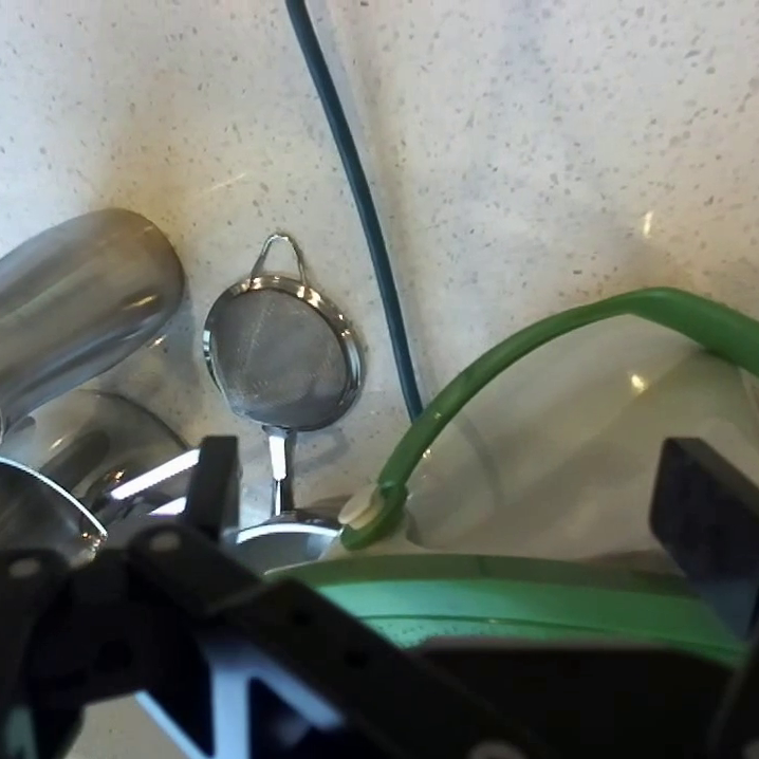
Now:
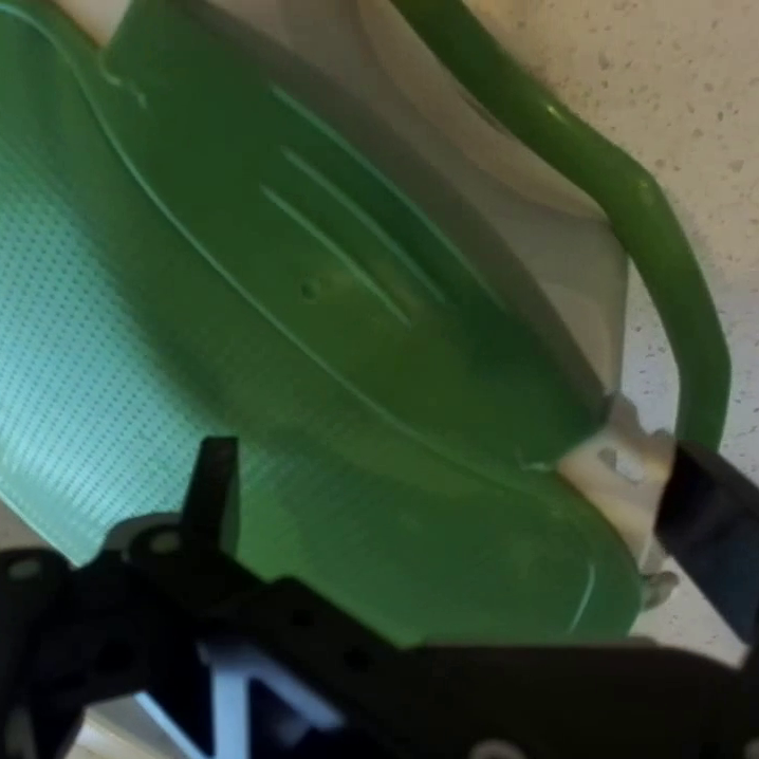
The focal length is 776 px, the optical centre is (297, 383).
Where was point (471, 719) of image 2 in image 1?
on the gripper
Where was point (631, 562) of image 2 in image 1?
out of view
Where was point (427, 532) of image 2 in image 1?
out of view
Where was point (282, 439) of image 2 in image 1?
out of view
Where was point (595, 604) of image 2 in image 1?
out of view
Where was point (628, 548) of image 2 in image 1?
out of view
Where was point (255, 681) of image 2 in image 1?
on the gripper
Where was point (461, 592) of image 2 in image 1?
out of view
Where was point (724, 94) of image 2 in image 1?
out of view
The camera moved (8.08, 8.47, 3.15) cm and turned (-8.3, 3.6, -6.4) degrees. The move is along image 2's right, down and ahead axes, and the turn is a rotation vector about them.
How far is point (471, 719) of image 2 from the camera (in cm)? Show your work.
In image 1: it moves with the camera, so can't triangulate
Estimated depth ≈ 7.3 cm
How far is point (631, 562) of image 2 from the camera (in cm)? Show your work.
In image 1: out of view, so can't triangulate
Estimated depth ≈ 16.8 cm
